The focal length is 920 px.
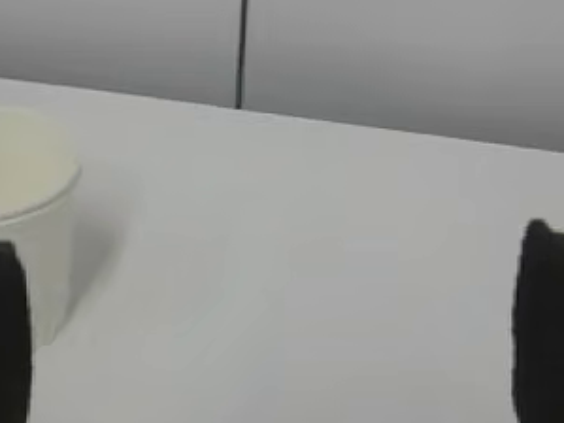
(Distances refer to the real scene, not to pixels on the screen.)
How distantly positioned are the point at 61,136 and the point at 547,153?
28.8cm

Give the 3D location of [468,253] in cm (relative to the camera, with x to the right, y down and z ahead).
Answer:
(9.3, 2.1, 46.7)

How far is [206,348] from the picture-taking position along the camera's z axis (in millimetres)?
406

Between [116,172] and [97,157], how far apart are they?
0.018 meters

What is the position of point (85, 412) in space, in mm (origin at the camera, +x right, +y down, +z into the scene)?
(-77, 78, 377)

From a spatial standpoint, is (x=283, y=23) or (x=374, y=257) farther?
(x=283, y=23)

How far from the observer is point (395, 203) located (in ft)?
1.619

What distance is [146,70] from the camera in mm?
615

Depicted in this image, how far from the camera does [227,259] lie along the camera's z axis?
451 millimetres

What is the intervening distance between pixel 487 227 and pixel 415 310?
0.077 meters

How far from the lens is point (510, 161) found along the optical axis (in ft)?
1.750

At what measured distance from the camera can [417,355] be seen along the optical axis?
412 mm

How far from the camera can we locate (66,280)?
0.401 metres

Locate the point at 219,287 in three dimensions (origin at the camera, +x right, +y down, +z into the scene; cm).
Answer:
(-2.9, 3.5, 43.6)

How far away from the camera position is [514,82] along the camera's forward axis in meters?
0.597

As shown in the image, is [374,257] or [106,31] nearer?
[374,257]

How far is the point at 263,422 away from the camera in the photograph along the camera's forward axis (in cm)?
37.9

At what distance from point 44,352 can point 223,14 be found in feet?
0.878

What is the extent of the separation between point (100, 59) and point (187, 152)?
135 mm

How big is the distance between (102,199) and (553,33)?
299 mm

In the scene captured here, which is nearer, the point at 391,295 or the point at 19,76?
the point at 391,295
